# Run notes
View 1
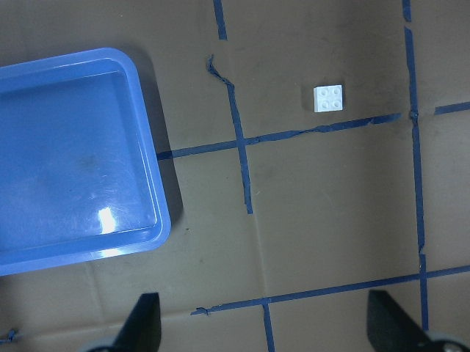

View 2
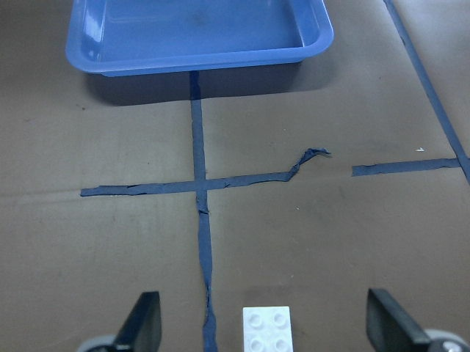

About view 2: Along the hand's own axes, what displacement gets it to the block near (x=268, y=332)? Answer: 0.8 centimeters right / 4.9 centimeters down / 5.7 centimeters forward
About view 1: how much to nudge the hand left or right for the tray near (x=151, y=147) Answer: 12.1 centimeters left
